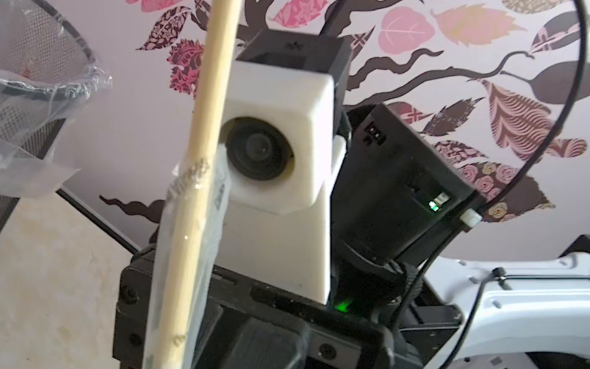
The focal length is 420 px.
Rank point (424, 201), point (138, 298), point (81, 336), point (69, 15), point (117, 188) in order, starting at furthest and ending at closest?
point (117, 188), point (69, 15), point (81, 336), point (424, 201), point (138, 298)

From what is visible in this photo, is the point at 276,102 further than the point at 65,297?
No

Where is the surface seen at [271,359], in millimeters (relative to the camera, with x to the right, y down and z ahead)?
(-8, 49, 124)

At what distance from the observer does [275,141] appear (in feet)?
0.368

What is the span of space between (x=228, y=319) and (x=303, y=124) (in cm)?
6.9

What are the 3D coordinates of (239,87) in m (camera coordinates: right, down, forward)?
(-0.015, -0.023, 0.110)

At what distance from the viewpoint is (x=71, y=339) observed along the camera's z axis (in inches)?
17.87

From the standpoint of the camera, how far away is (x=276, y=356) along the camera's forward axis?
0.414 ft

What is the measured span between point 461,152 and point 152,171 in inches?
18.71

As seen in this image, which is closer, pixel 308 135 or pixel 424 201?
pixel 308 135

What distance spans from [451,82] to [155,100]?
42.9cm

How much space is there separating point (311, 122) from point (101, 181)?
2.284 feet

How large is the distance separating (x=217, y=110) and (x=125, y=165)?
67.8 centimetres

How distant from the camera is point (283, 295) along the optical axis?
156mm

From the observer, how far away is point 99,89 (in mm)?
353

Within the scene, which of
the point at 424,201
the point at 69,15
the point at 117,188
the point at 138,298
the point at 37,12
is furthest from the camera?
the point at 117,188

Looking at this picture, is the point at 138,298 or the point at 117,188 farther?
the point at 117,188

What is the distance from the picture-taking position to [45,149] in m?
0.359

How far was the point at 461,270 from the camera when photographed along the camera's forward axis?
323 millimetres

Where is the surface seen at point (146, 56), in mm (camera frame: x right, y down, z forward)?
(-235, -189, 636)

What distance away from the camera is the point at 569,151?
69.4 cm

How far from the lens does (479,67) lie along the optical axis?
65.6cm

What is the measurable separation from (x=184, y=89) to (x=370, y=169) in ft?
1.684
